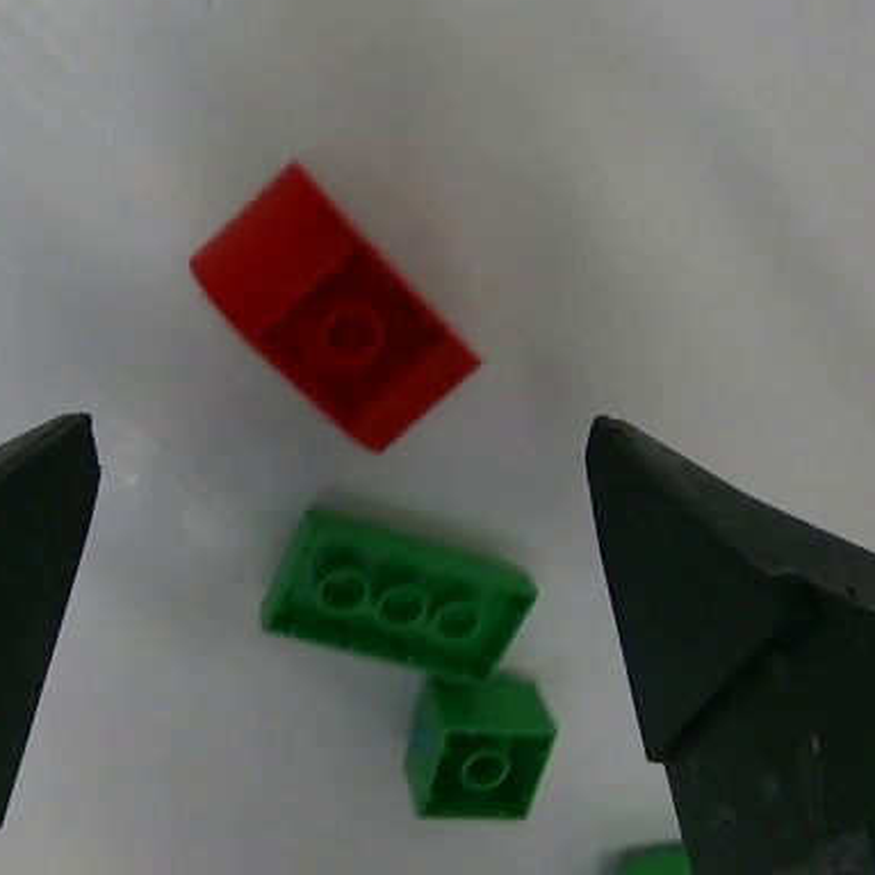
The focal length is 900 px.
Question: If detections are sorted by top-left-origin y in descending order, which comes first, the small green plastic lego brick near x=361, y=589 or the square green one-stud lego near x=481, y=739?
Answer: the square green one-stud lego

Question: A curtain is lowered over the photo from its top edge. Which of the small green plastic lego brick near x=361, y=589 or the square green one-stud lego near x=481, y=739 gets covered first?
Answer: the small green plastic lego brick

